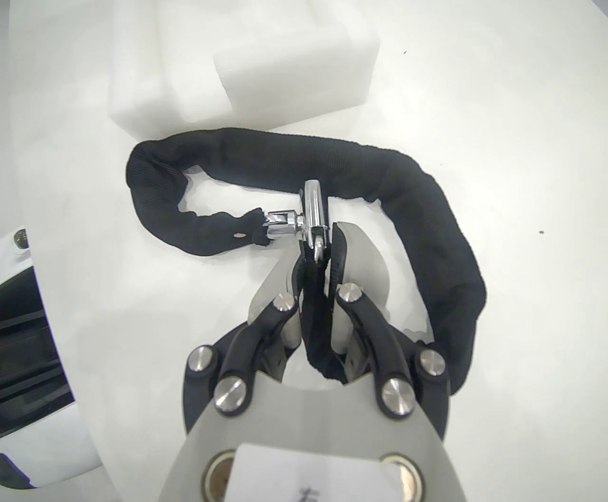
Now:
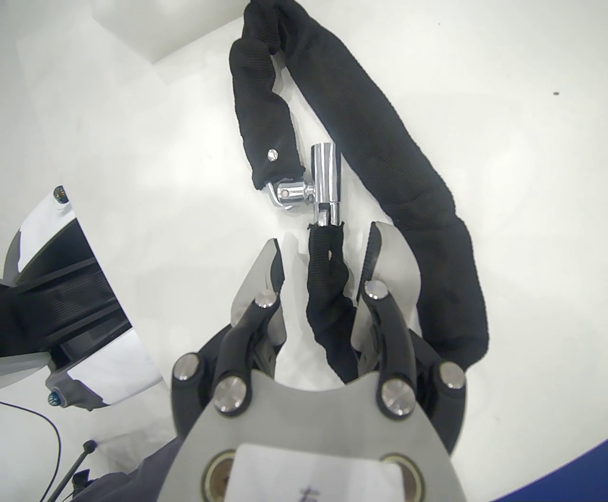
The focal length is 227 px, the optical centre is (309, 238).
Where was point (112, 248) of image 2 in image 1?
[82, 353]
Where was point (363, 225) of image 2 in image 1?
hidden
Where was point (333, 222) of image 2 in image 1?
moved
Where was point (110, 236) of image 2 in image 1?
[81, 338]
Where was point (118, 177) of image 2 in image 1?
[103, 273]
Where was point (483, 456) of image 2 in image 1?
out of view
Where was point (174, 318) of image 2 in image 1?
[147, 446]
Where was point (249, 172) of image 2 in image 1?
[252, 289]
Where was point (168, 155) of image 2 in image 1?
[166, 259]
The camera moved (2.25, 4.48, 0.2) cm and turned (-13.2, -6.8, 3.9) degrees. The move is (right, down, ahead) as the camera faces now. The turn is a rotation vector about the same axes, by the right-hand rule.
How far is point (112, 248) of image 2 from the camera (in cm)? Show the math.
Same point in image 1: (82, 353)
Lens distortion: too large to triangulate
Depth by eye ≈ 16.5 cm
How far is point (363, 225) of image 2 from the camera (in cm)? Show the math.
Same point in image 1: hidden, so can't triangulate
Depth by eye ≈ 14.2 cm
